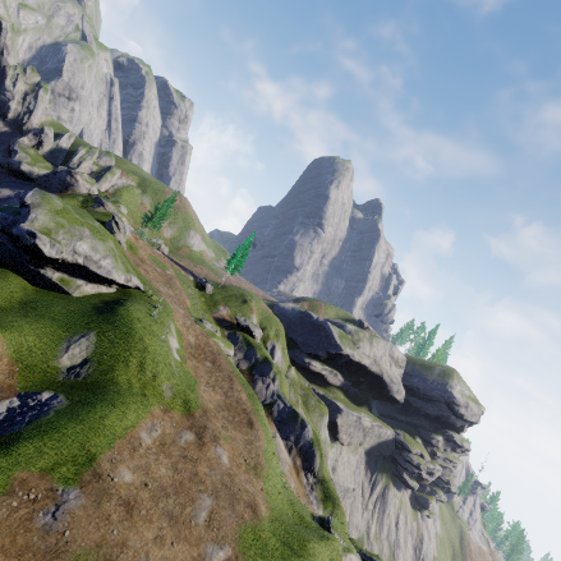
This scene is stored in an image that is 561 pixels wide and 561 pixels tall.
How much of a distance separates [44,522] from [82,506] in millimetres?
1835

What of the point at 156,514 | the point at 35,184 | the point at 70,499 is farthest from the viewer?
the point at 35,184

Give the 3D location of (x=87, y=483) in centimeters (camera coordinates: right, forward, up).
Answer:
(-937, 1942, -973)

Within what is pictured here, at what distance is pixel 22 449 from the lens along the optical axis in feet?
62.6

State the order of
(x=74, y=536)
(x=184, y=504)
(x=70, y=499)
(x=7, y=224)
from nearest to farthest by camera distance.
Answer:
(x=74, y=536)
(x=70, y=499)
(x=184, y=504)
(x=7, y=224)

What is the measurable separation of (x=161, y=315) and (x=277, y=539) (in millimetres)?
21137

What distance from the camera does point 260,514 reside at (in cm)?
2550

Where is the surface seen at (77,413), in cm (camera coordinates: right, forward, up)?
(-1179, 2292, -760)

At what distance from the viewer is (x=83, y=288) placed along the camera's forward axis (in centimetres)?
3578

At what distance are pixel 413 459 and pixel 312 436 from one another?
129 feet

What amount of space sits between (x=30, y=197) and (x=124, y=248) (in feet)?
49.3

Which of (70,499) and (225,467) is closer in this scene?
(70,499)

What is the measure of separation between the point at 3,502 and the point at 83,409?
7.45 metres

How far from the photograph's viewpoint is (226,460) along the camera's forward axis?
2828cm

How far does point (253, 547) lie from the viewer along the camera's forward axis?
22.8m

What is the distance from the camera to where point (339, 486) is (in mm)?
67291

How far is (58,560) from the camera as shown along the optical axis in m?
15.7

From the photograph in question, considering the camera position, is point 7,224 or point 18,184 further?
point 18,184

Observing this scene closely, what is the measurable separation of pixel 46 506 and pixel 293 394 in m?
42.4

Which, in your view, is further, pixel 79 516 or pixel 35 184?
pixel 35 184

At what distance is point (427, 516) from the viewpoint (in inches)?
3303

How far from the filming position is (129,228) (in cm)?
5597

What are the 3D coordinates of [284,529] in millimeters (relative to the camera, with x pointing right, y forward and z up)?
(38, 25833, -14926)
